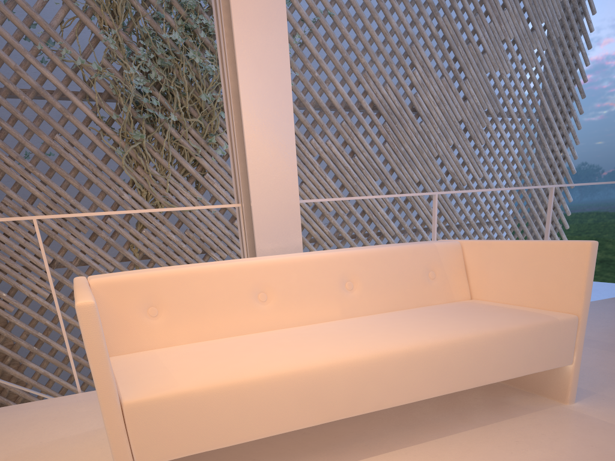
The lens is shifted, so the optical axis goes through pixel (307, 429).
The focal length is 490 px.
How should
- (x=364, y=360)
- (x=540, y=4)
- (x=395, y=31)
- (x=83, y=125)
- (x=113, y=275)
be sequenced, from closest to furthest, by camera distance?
(x=364, y=360) < (x=113, y=275) < (x=83, y=125) < (x=395, y=31) < (x=540, y=4)

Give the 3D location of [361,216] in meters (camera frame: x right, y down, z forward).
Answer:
(0.37, -1.46, 3.38)

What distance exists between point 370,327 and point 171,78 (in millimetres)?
2387

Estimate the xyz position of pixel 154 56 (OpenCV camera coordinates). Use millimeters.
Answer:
(-779, -1898, 2518)

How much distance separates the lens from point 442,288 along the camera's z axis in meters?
1.28

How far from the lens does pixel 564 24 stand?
377 centimetres

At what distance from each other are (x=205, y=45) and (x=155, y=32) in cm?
26

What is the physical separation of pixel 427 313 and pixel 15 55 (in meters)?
3.88

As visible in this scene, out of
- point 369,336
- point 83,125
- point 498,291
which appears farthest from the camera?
point 83,125

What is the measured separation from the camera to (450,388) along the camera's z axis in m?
0.96

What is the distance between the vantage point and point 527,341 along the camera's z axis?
100 centimetres

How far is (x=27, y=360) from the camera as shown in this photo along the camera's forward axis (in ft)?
8.62

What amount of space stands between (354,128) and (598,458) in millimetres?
3021

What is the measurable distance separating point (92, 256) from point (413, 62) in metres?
2.44

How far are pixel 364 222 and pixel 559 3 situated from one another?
2.31 m

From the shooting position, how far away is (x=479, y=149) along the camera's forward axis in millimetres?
3724

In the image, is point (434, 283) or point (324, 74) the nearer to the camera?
point (434, 283)

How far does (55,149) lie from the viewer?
2410 mm

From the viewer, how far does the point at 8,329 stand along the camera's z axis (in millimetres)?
2586

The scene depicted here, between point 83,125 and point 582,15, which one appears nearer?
point 83,125

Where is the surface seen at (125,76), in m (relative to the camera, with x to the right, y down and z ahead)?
(-0.92, -1.78, 2.49)

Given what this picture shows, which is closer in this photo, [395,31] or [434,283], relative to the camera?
[434,283]

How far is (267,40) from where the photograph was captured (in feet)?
4.24
